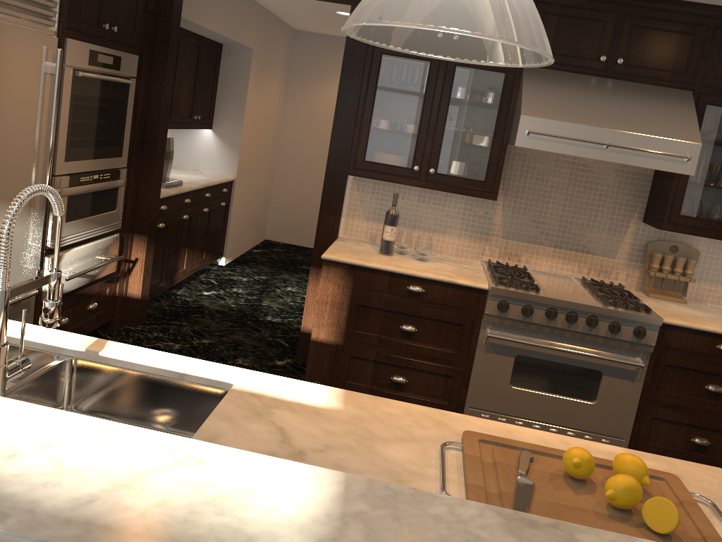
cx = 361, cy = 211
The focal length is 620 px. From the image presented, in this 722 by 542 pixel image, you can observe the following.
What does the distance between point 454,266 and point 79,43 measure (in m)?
2.41

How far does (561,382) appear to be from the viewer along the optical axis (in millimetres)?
3435

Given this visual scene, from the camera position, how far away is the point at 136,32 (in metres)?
3.82

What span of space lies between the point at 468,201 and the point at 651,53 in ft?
4.38

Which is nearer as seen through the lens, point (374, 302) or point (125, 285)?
point (374, 302)

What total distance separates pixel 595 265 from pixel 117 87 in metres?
3.12

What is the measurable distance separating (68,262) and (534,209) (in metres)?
2.78

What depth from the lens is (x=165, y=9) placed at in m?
4.04

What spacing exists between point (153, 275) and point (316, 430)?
11.4 feet

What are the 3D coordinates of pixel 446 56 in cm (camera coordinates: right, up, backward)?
(15, 27, -108)

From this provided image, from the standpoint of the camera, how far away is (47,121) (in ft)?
10.2

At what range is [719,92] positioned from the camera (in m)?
3.43

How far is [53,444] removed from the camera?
1.00 meters

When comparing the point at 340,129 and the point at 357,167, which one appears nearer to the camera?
the point at 357,167

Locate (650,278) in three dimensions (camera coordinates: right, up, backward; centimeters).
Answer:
(178, -41, -382)

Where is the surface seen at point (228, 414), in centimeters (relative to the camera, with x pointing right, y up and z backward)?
(-33, -51, -156)

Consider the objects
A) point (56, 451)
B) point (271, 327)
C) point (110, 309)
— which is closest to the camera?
point (56, 451)

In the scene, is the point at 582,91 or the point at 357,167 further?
the point at 357,167

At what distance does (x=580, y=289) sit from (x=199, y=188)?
10.3ft

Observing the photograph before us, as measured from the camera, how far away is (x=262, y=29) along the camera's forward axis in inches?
243

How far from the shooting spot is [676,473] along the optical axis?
5.36 feet

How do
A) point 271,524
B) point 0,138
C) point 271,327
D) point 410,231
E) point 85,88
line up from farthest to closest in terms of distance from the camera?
point 271,327, point 410,231, point 85,88, point 0,138, point 271,524

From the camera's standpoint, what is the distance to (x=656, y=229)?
385 cm
